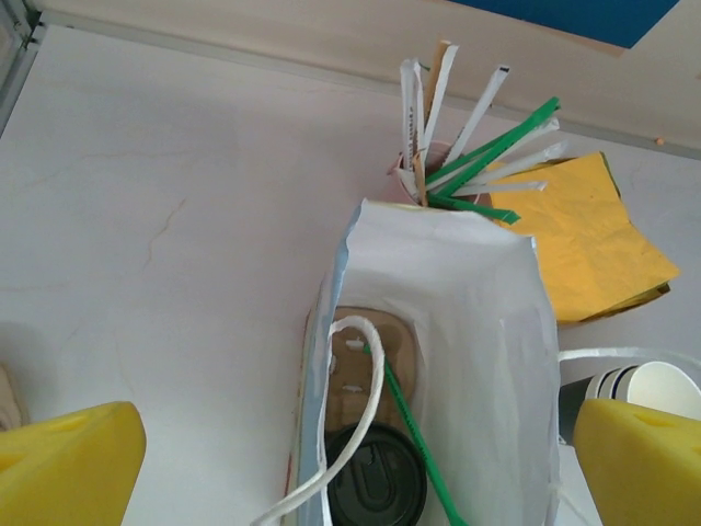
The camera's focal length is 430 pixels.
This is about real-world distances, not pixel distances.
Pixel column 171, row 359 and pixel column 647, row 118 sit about 81 cm from each other.
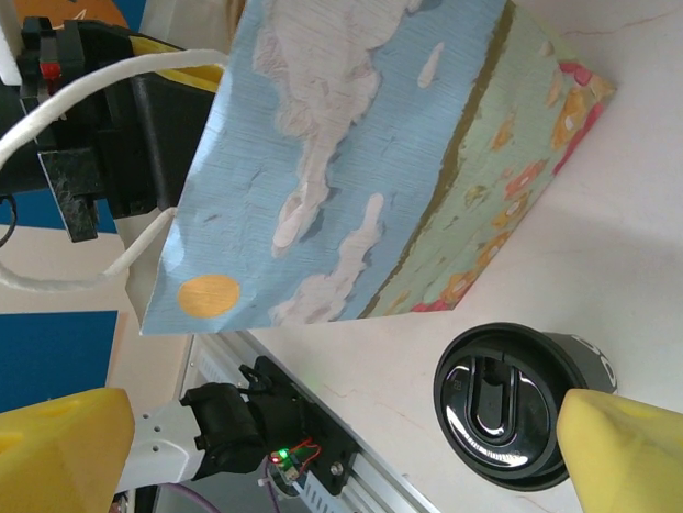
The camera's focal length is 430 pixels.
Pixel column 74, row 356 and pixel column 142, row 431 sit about 33 cm from each other.
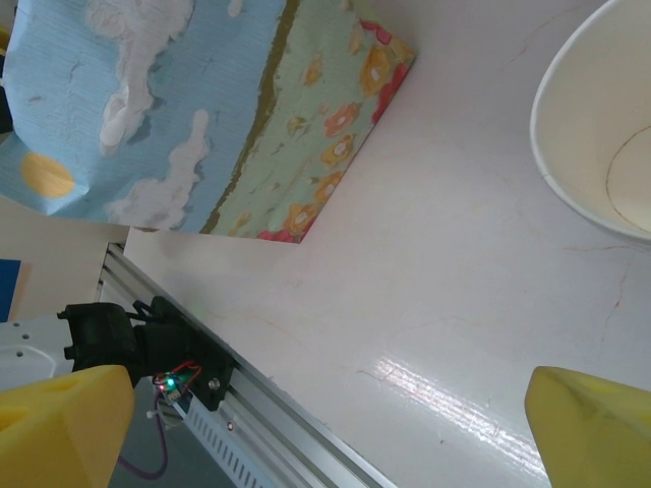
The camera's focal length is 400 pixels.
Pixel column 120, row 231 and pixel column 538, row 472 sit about 72 cm from each other.
